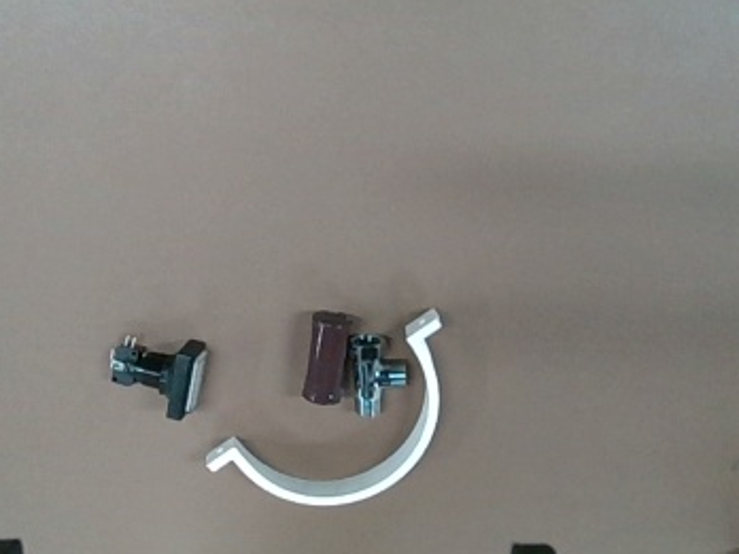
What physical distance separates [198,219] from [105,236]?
0.066 meters

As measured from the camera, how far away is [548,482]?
0.637 metres

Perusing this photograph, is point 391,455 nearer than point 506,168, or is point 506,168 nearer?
point 506,168

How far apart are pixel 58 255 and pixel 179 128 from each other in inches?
4.87

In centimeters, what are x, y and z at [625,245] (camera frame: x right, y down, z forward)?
(18.0, -2.3, 59.3)

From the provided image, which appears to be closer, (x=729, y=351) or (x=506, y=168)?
(x=506, y=168)

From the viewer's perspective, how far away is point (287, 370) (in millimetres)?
595

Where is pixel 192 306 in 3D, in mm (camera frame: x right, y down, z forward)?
(-126, 21, 577)

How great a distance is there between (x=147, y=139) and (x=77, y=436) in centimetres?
22.6

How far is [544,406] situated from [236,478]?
0.236 m

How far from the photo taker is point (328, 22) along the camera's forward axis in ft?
1.758

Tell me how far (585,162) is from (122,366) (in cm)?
35.0

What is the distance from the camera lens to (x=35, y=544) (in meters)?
0.615

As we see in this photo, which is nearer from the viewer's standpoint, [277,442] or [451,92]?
[451,92]

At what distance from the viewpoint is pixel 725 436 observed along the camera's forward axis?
640 millimetres

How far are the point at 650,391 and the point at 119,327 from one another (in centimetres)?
39.2

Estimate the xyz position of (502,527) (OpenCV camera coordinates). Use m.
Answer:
(0.102, 0.194, 0.644)

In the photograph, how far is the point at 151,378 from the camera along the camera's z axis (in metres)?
0.566

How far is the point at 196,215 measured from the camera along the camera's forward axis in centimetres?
56.1

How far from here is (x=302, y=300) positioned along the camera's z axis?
22.93 inches

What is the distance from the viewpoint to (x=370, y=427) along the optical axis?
61.2cm
